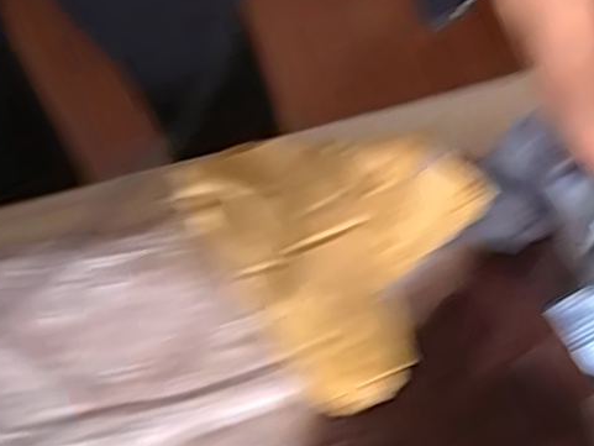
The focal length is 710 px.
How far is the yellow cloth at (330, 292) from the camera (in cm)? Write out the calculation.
Edges: (172, 198), (492, 198)
True span ≈ 24.1 cm
Span in the image = 492 - 172 = 320 px
Depth = focal length × true span / span in the image = 710 × 24.1 / 320 = 53.5 cm
